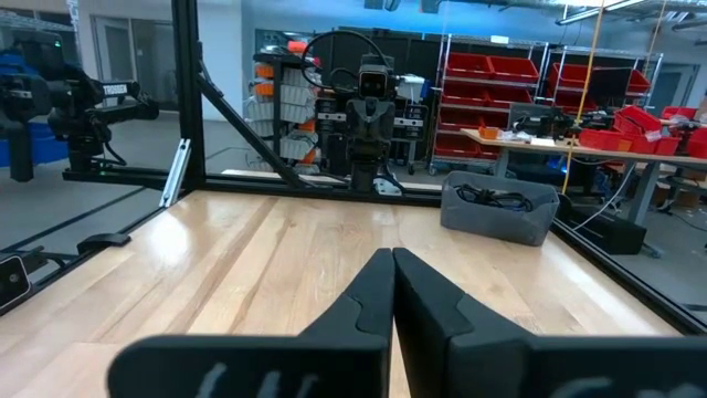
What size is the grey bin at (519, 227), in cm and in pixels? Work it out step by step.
Actual span: about 17.6 cm
Edge pixels: (442, 197), (553, 217)
Span in the image = sqrt((553 - 442)^2 + (217 - 197)^2) = 113 px
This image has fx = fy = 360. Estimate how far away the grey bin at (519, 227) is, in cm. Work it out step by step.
Distance = focal length * actual span / span in the image = 360 * 17.6 / 113 = 56.1 cm
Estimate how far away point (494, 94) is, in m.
3.90
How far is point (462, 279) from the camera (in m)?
0.47
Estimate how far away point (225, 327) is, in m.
0.35
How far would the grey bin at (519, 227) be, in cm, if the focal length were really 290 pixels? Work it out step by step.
Distance = focal length * actual span / span in the image = 290 * 17.6 / 113 = 45.2 cm
